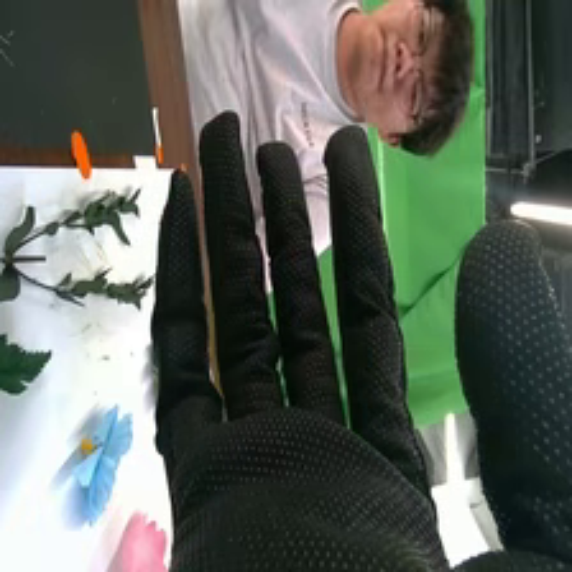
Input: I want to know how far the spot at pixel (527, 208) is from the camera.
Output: 7.7ft.
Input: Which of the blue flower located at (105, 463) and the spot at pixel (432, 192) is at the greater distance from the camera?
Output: My answer is the spot at pixel (432, 192).
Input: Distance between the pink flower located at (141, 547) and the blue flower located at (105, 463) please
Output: approx 0.2ft
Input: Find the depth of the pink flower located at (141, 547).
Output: About 0.7ft.
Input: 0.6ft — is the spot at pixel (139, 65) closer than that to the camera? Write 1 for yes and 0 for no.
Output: 0
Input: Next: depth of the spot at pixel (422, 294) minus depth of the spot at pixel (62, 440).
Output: By about 3.9ft.
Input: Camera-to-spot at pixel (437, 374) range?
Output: 4.5ft or so.
